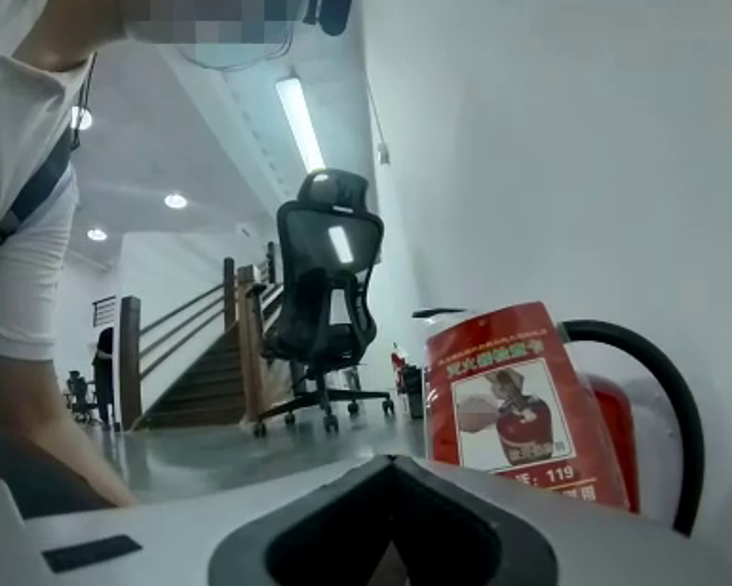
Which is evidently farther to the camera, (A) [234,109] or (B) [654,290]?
(A) [234,109]

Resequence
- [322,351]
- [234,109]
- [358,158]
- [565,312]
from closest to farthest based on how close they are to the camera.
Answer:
[565,312], [322,351], [234,109], [358,158]

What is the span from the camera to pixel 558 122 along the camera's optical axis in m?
0.193

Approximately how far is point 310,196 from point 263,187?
1847mm

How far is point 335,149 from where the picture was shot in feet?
7.709

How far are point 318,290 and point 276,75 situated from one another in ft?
5.438

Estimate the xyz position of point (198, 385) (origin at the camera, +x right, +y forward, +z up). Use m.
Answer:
(-1.694, 2.634, -0.895)

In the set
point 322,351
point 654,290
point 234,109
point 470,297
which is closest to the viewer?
point 654,290

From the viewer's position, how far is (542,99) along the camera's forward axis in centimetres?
20.4

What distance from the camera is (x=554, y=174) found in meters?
0.216

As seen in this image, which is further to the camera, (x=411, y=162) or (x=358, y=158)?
(x=358, y=158)

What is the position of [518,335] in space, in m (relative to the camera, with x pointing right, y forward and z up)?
(0.089, 0.153, -0.024)

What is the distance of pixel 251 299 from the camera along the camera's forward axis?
142.8 cm

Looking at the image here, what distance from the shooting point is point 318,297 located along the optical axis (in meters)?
1.207

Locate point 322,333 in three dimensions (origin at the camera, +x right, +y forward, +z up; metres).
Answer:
(-0.176, 1.140, -0.162)

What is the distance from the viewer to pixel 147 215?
3004 millimetres

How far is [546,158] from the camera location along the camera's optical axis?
0.728ft

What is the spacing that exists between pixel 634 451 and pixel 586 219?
17.0cm

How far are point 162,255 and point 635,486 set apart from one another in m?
3.906

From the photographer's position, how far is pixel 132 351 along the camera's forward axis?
2.277 m

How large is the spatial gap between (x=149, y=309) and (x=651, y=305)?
3.562 meters

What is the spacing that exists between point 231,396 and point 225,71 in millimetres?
2596

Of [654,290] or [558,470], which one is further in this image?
[654,290]
